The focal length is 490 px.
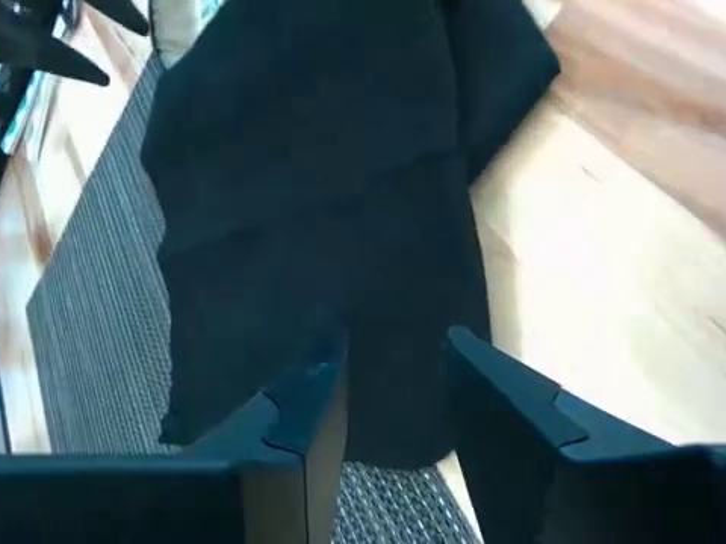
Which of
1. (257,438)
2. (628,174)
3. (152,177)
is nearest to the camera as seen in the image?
(257,438)

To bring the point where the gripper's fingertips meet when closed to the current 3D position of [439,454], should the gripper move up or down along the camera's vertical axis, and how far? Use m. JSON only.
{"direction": "down", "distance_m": 0.053}

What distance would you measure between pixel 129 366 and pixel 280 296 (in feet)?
0.574

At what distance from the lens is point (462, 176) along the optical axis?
0.636 ft

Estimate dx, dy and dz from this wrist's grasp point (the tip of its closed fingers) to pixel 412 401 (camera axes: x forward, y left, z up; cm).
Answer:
(9.3, -1.0, -3.5)

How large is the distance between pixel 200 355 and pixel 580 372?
0.720ft

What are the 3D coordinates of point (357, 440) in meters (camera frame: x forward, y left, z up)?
(0.218, 0.002, -0.074)

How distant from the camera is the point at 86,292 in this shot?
16.64 inches

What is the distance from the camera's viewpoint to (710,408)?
0.139 m

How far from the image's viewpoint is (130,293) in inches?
14.59

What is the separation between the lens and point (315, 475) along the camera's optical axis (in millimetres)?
67

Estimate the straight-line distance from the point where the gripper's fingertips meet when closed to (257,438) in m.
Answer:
0.053

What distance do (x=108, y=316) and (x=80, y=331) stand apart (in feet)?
0.179

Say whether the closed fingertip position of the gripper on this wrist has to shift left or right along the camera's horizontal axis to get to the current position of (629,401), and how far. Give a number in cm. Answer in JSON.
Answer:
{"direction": "right", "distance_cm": 7.3}

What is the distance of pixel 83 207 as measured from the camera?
44.4 centimetres

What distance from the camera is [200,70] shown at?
0.283m

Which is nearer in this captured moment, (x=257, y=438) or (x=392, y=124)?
(x=257, y=438)

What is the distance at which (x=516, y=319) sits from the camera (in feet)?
0.585

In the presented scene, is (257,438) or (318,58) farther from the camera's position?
(318,58)

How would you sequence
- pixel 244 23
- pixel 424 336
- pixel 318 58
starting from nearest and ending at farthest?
pixel 424 336, pixel 318 58, pixel 244 23

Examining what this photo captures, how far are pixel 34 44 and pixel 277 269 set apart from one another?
0.174 metres

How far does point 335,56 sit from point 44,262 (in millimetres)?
423

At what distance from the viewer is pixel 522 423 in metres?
0.067

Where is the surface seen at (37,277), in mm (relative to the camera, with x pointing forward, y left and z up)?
(509, 340, -5)

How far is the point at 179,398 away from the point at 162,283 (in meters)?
0.081

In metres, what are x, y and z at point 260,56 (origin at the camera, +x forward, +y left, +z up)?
(0.255, 0.053, 0.112)

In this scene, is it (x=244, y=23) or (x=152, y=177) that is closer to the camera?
(x=244, y=23)
